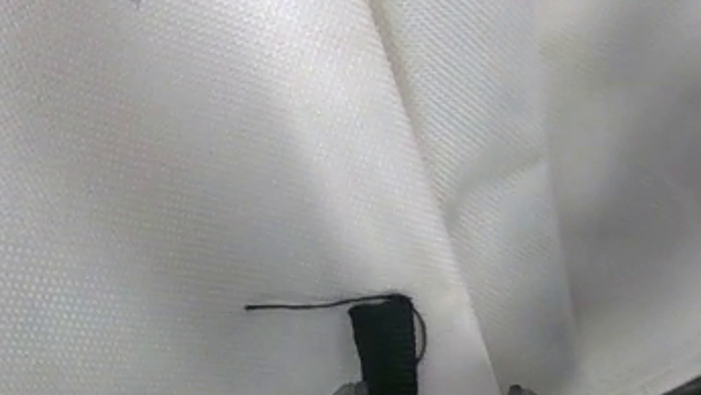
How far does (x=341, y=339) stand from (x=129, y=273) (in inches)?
1.44

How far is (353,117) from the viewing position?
0.14 m

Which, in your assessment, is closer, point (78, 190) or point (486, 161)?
point (78, 190)

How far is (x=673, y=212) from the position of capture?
17.9cm

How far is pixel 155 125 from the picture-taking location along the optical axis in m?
0.13

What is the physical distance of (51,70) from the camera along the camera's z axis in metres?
0.12

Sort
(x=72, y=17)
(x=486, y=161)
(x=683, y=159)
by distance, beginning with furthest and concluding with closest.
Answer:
1. (x=683, y=159)
2. (x=486, y=161)
3. (x=72, y=17)

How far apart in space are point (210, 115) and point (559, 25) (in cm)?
6.7

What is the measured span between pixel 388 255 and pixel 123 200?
0.140ft

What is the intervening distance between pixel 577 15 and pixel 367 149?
0.05 meters

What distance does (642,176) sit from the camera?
17.4 cm

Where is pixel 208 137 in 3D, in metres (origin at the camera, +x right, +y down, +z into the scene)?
(-0.020, -0.008, 0.134)

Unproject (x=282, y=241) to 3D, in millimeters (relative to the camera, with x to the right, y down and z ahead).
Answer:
(-10, 7, 141)

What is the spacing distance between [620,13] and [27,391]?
0.12m

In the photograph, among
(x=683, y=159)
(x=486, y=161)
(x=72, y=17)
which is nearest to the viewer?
(x=72, y=17)

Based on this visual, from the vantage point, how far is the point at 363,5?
0.13 metres

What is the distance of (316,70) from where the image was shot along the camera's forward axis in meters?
0.14

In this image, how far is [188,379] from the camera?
13.7cm

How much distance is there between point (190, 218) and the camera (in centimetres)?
13.5

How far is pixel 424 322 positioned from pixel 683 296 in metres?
0.07

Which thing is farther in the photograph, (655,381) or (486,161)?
(655,381)

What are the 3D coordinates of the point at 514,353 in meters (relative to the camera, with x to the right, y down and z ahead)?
(0.031, 0.030, 0.163)

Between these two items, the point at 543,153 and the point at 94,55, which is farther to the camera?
the point at 543,153
